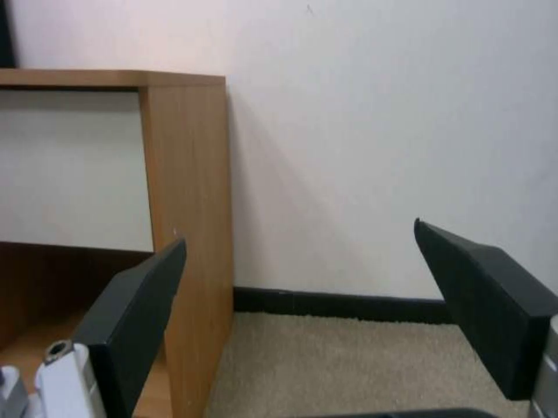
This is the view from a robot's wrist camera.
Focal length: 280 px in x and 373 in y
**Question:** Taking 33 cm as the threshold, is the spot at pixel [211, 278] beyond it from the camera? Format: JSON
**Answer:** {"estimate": true}

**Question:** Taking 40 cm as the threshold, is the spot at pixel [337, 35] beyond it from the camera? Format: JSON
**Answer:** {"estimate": true}

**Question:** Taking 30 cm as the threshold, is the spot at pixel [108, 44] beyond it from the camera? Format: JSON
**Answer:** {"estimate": true}

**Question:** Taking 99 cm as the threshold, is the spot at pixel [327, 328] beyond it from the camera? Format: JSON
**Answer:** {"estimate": false}

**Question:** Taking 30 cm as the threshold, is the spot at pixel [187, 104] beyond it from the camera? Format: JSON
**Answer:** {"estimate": true}

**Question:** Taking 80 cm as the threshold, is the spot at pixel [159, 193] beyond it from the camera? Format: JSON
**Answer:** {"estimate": false}

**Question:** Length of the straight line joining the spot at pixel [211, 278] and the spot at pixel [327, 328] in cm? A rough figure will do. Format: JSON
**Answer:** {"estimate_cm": 33}

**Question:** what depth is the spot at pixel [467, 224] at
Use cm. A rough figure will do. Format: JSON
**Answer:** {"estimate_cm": 66}

